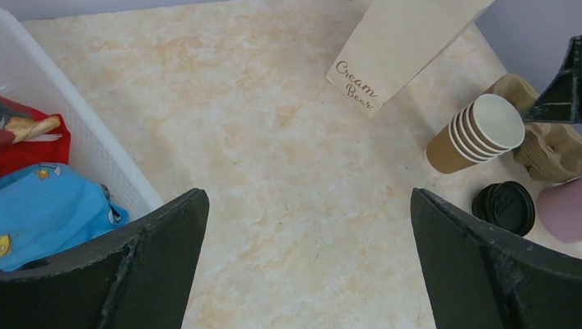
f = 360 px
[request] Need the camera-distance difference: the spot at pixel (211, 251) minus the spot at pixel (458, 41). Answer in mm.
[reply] -287
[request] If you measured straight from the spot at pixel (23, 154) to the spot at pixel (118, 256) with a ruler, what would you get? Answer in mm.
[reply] 428
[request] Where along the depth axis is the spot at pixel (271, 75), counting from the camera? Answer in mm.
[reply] 602
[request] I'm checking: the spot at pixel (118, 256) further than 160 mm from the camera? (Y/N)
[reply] N
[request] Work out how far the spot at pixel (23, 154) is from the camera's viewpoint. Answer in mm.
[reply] 418
